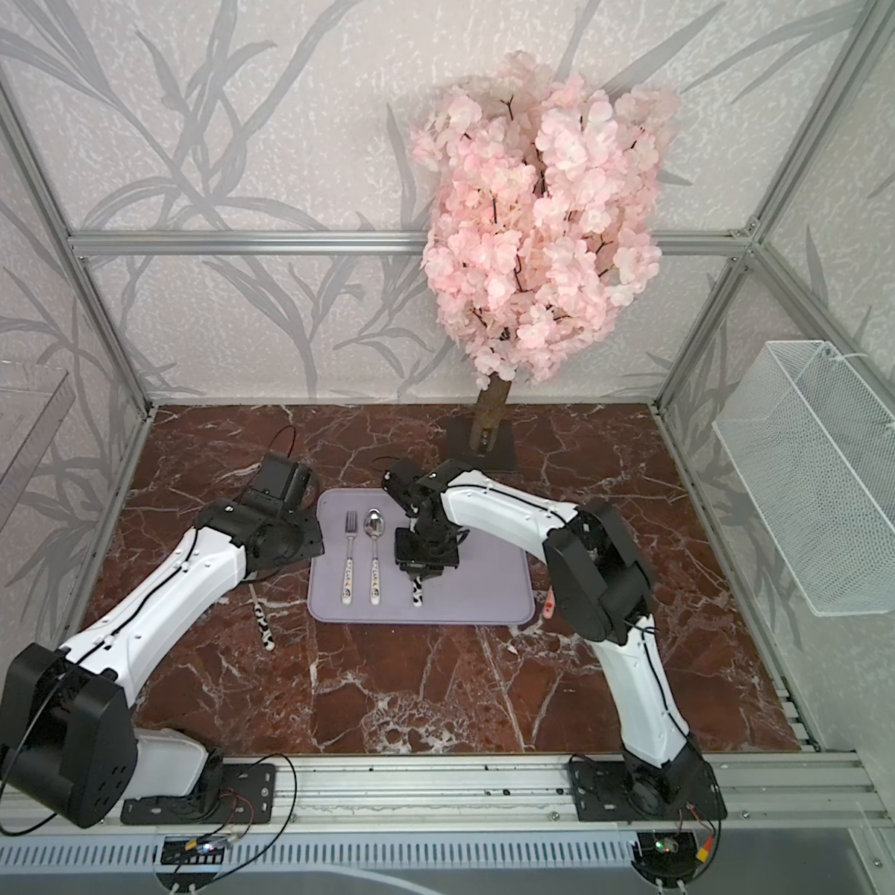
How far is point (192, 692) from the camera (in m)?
0.85
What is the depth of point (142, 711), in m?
0.83
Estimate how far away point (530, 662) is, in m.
0.87
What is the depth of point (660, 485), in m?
1.09
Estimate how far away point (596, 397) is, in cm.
128.3
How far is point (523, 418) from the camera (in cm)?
121.2
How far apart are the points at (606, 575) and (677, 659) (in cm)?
42.3
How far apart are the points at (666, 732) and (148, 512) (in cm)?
90.7
